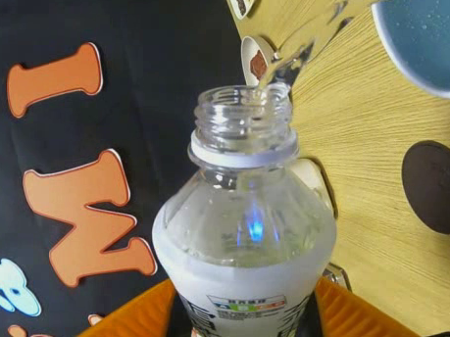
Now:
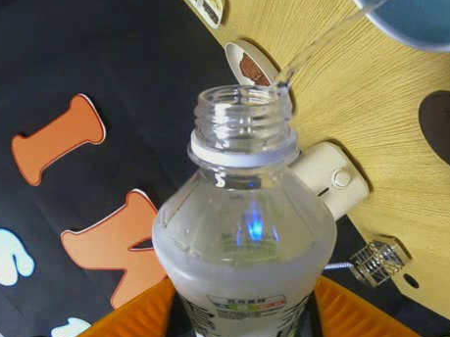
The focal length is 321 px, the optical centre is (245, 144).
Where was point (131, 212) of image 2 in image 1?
[100, 169]
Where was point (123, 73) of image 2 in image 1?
[138, 37]
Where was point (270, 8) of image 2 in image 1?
[298, 13]
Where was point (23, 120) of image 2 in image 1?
[28, 52]
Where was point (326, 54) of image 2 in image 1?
[336, 72]
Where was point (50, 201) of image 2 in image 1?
[26, 137]
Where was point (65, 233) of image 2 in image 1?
[29, 172]
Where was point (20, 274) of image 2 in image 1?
out of view
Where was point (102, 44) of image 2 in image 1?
[130, 3]
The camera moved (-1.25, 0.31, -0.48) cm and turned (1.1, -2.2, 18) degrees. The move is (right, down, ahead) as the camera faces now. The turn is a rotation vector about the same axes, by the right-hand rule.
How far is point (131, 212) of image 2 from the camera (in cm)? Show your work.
In image 1: (100, 169)
Lens distortion: too large to triangulate
Depth ≈ 77.3 cm
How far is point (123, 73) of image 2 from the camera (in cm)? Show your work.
In image 1: (138, 37)
Lens distortion: too large to triangulate
Depth ≈ 83.0 cm
